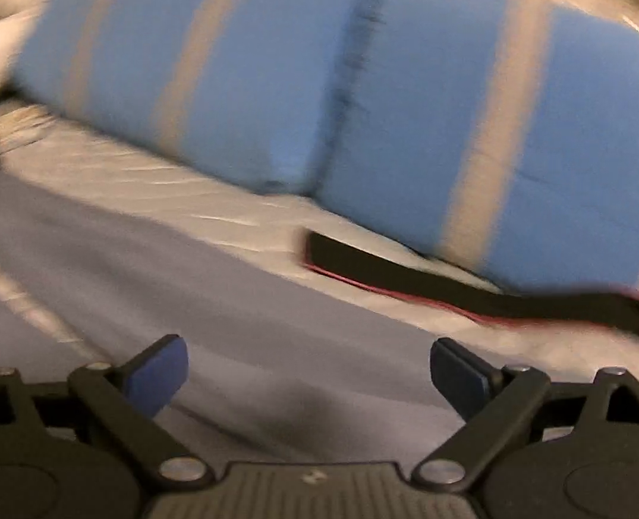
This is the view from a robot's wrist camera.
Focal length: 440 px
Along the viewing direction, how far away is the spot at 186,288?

345 millimeters

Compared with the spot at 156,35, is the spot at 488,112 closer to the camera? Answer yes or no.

yes

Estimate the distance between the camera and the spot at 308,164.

518 millimeters

